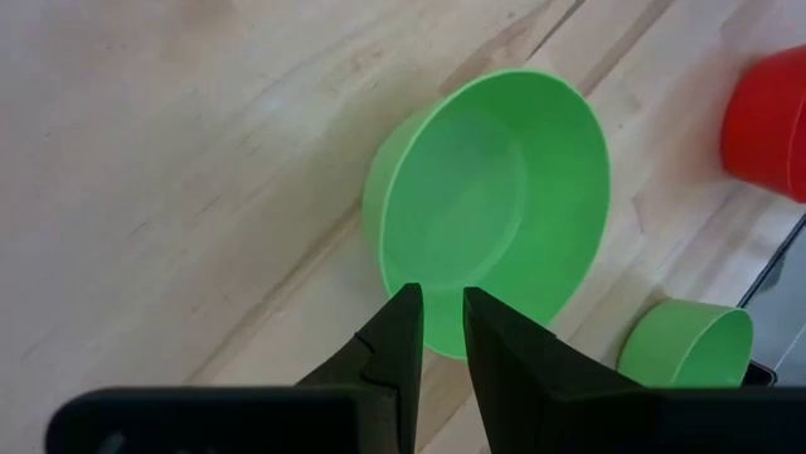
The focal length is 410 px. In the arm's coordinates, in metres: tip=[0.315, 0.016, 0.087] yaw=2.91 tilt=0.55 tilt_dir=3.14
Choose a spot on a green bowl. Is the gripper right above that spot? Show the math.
Green bowl: pixel (488, 188)
Going straight down, the gripper lands at: (334, 237)
Gap right in the image ≈ 0.081 m
Gap up in the image ≈ 0.017 m
Image right, in the arm's axes = (cos(yaw), sin(yaw)) = (cos(2.91), sin(2.91)) = (-0.973, 0.230)
Image up, in the arm's axes = (-sin(yaw), cos(yaw)) = (-0.230, -0.973)
Move = gap right × image right + gap up × image up = 0.081 × (-0.973, 0.230) + 0.017 × (-0.230, -0.973) = (-0.083, 0.002) m
New position = tip + move = (0.315, 0.016) + (-0.083, 0.002) = (0.232, 0.018) m
Distance to move = √((-0.083)² + 0.002²) = 0.083 m
Lined up (within 0.02 m)? 0.083 ≥ 0.02, so no
